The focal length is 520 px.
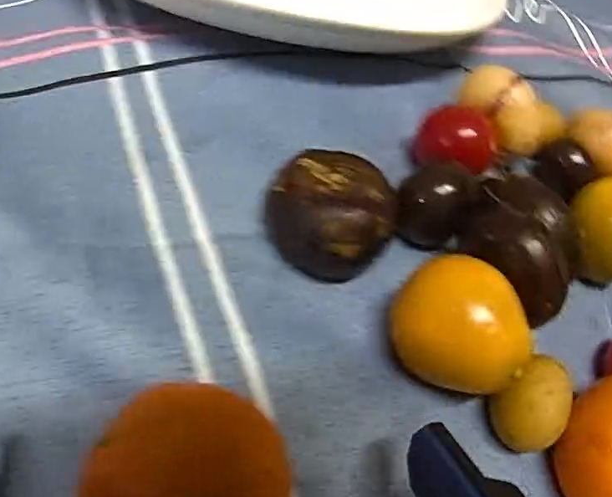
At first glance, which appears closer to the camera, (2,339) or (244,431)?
(244,431)

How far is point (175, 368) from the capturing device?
130 mm

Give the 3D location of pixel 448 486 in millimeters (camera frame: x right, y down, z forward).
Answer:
(31, 46, 93)

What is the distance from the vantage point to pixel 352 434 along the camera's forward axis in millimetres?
134

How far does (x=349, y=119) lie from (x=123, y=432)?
0.153 m

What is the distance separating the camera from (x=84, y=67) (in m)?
0.182

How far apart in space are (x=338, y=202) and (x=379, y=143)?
60 mm

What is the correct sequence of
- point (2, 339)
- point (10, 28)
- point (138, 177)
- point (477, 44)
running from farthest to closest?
point (477, 44) → point (10, 28) → point (138, 177) → point (2, 339)

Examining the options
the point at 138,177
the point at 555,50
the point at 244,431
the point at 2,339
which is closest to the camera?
the point at 244,431

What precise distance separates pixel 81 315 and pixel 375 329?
0.286ft

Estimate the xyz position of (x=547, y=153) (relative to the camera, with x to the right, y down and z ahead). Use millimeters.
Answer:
(108, -42, 207)

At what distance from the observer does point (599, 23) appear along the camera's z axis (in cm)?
34.1

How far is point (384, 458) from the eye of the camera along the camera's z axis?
0.133 m

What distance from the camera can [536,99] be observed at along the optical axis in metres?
0.197

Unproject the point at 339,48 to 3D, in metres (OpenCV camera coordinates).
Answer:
(0.016, -0.081, 0.199)

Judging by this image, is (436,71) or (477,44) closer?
(436,71)

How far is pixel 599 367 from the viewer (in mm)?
174

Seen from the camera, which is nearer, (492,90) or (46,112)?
(46,112)

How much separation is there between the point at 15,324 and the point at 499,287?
13.2 centimetres

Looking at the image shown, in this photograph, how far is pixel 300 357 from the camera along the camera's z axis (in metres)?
0.143

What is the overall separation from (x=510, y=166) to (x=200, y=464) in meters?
0.186

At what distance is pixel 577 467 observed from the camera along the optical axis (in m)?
0.130

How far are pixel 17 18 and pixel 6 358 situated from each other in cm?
16.2
